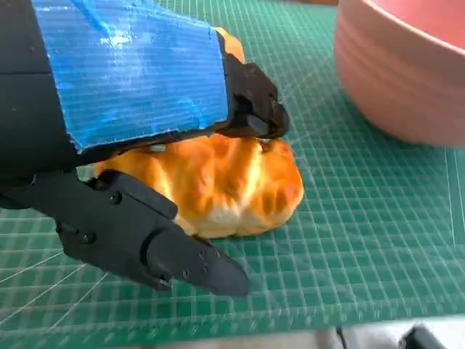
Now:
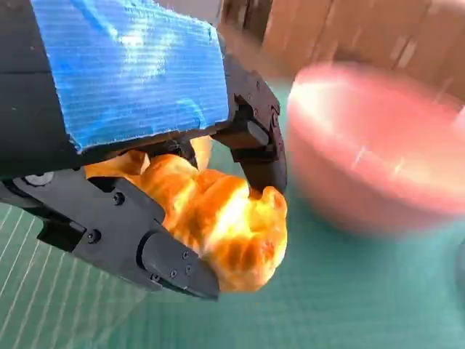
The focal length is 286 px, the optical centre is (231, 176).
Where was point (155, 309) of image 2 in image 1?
hidden
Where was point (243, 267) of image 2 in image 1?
moved
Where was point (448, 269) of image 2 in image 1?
out of view
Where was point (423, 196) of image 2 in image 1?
out of view
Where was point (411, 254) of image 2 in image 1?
out of view
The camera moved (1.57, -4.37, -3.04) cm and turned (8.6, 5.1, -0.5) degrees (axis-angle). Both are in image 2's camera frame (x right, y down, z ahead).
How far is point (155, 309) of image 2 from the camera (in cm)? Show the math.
Match in image 1: hidden, so can't triangulate
Estimated depth ≈ 19.0 cm
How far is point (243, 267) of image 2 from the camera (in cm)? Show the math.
Match in image 1: it moved, so can't triangulate
Estimated depth ≈ 11.7 cm
